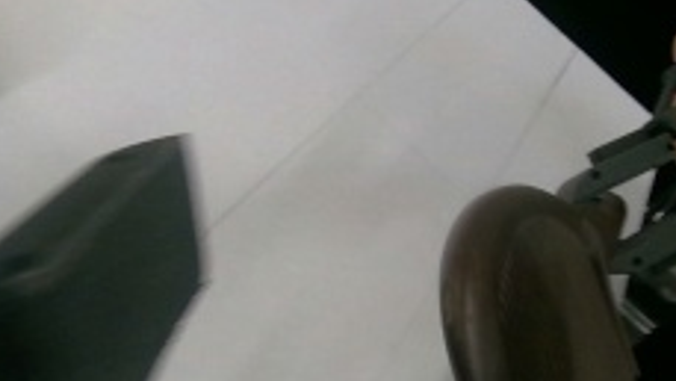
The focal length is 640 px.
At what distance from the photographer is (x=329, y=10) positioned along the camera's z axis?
38.8 centimetres

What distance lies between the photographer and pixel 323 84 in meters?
0.349

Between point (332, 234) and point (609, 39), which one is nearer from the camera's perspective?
point (332, 234)

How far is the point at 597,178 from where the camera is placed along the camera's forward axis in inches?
7.48

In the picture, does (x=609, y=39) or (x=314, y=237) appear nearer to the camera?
(x=314, y=237)

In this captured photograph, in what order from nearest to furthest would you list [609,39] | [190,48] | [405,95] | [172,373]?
[172,373]
[190,48]
[405,95]
[609,39]

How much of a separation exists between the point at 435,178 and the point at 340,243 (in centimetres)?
8.2

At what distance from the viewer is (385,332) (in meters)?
0.277

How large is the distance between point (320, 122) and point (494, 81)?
16.1 cm

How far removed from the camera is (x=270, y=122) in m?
0.315

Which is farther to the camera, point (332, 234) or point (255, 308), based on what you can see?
point (332, 234)

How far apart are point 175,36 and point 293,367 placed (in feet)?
0.546

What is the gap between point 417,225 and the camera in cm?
32.3

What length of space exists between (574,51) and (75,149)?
0.411 meters

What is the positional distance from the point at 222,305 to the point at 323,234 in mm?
60

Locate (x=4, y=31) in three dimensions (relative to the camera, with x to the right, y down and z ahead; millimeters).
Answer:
(-129, -62, 277)

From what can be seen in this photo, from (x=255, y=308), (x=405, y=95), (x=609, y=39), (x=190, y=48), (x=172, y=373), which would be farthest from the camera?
(x=609, y=39)

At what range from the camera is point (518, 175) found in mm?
388

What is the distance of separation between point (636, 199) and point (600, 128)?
0.216 feet

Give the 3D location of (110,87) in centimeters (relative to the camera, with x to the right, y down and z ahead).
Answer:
(-9.2, -4.2, 28.5)

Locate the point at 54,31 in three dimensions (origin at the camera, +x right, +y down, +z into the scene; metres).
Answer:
(-0.115, -0.065, 0.288)

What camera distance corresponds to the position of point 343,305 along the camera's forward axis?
0.276 meters

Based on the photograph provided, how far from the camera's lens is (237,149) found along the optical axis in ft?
0.978
